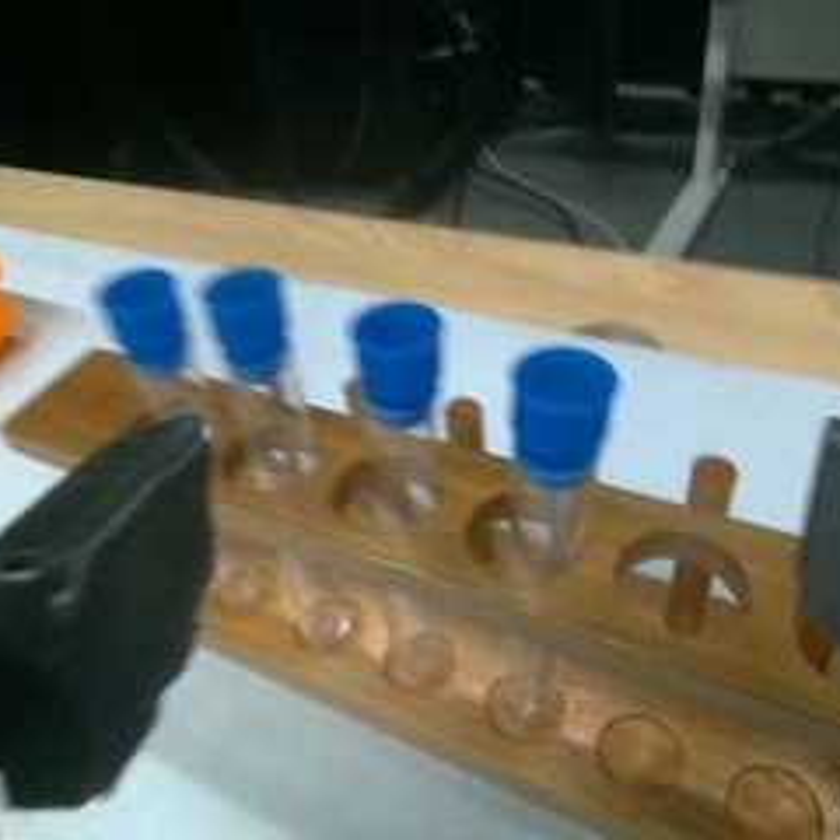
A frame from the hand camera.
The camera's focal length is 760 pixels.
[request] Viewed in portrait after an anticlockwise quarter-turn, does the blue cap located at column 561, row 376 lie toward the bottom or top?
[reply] top
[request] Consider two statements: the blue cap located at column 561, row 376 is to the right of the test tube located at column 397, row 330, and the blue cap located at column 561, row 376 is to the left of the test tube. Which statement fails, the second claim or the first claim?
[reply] the second claim
